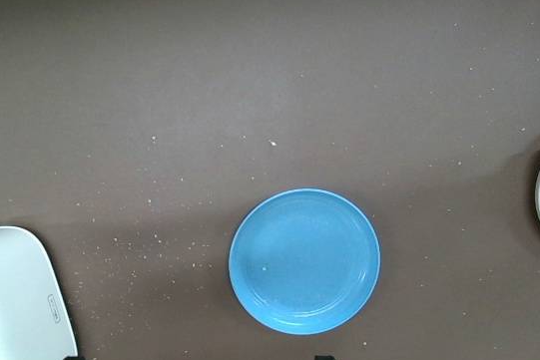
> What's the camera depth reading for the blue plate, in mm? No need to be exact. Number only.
520
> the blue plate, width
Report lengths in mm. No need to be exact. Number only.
198
